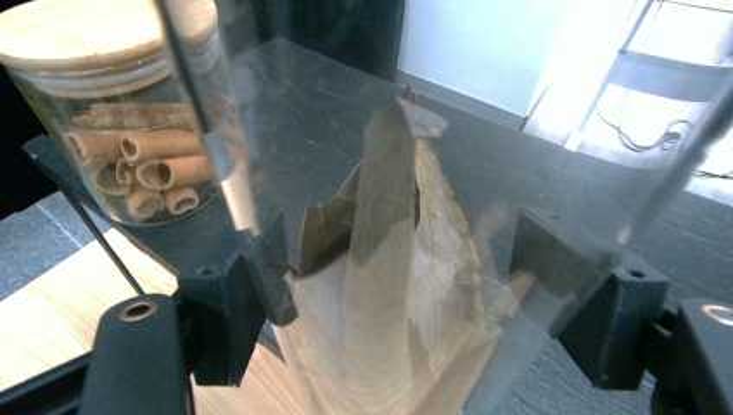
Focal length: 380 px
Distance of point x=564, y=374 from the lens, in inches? Its depth is about 5.4 in.
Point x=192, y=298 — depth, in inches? Maybe 2.8 in.
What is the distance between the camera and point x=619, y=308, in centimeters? That's 7.1 cm.
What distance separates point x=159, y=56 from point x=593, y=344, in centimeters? 16.2 cm or so.
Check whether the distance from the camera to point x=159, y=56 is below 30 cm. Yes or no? yes
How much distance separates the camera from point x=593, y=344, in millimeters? Roughly 77 mm.
